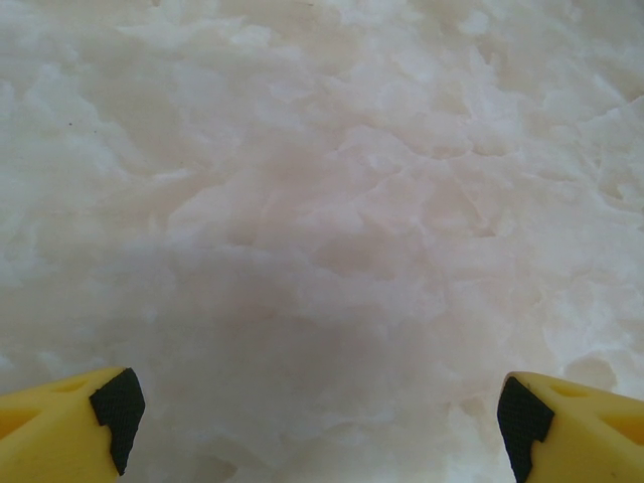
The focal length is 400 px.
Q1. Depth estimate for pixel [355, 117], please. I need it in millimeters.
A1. 188 mm.

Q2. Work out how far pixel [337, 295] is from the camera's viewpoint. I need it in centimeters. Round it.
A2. 16 cm.

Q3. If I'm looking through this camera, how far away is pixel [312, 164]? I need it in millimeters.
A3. 174 mm.

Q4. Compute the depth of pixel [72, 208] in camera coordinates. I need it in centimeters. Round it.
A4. 15 cm.

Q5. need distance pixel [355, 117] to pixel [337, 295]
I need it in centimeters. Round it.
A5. 9 cm.

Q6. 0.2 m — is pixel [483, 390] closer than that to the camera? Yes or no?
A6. Yes.

